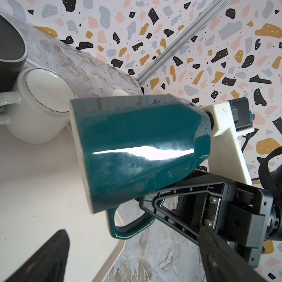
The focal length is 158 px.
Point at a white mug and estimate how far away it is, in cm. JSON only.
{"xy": [39, 116], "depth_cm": 20.5}
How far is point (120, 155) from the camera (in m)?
0.093
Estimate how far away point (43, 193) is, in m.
0.236
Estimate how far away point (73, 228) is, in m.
0.246
